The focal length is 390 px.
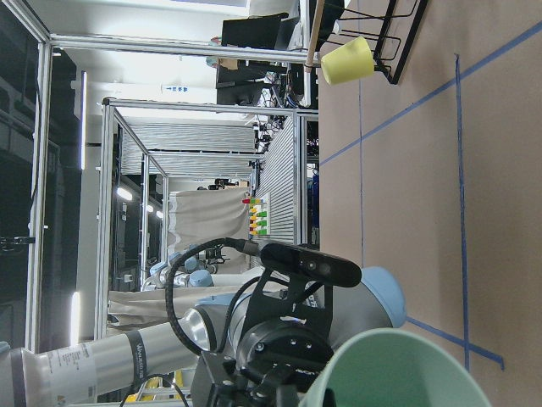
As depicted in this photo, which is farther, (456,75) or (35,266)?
(35,266)

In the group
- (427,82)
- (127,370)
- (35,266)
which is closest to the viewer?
(127,370)

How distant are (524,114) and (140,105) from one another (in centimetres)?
178.1

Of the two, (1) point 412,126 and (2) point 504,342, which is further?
(1) point 412,126

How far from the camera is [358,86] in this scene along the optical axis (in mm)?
1018

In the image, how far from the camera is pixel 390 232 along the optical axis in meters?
0.824

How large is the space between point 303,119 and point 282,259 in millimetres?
1806

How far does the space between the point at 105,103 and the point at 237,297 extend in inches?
71.50

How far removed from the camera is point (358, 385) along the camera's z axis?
20.3 centimetres

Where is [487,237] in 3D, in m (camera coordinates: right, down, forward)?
(0.293, 0.048, 0.532)

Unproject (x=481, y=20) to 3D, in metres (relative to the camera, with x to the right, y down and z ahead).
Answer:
(0.293, -0.253, 0.545)

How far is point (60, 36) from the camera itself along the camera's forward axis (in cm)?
128.0

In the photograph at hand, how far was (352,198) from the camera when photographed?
3.465 ft

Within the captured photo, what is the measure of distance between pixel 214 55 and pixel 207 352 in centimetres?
122.9

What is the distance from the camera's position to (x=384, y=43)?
2.815 feet

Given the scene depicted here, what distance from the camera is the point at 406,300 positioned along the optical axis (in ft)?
2.481

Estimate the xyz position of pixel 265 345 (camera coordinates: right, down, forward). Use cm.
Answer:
(-0.5, 10.4, 28.4)

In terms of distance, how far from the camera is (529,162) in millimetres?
460

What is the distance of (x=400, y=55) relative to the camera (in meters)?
0.759

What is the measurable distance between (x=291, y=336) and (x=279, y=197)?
2092mm

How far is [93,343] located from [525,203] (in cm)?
60.0

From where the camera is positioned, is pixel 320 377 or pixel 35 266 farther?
pixel 35 266

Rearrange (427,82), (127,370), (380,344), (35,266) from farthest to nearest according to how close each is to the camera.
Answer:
(35,266)
(427,82)
(127,370)
(380,344)
